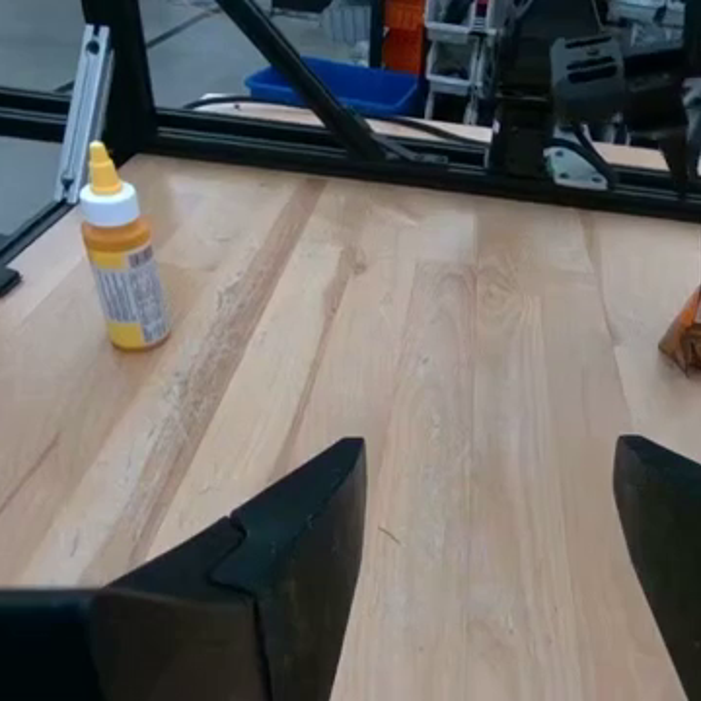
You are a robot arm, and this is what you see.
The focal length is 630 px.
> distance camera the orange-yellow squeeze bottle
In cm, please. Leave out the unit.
32.7
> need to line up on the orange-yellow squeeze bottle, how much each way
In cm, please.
left 17.4, then up 0.4
